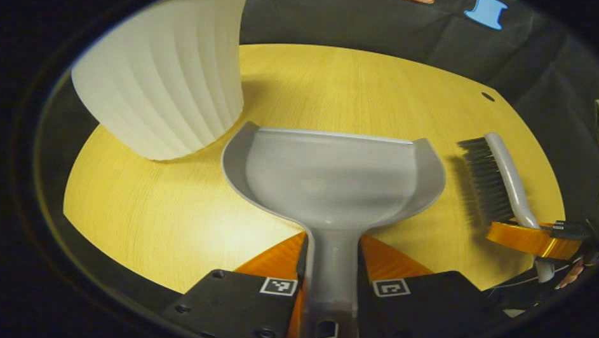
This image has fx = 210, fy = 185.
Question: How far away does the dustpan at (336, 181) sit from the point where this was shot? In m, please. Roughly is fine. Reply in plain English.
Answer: Looking through the camera, the dustpan at (336, 181) is about 0.16 meters away.

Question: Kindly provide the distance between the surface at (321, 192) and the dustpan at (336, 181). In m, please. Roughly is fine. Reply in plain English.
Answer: The estimated distance from the dustpan at (336, 181) to the surface at (321, 192) is 0.02 meters.

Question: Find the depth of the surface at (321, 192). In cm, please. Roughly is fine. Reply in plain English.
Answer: Looking through the camera, the surface at (321, 192) is about 16 centimeters away.

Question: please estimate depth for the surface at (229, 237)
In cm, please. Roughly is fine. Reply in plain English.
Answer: In this image, the depth of the surface at (229, 237) is roughly 14 centimeters.

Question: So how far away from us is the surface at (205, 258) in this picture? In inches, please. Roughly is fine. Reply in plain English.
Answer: Seen from the camera, the surface at (205, 258) lies at a depth of 5 inches.

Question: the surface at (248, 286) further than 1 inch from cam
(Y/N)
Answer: Y

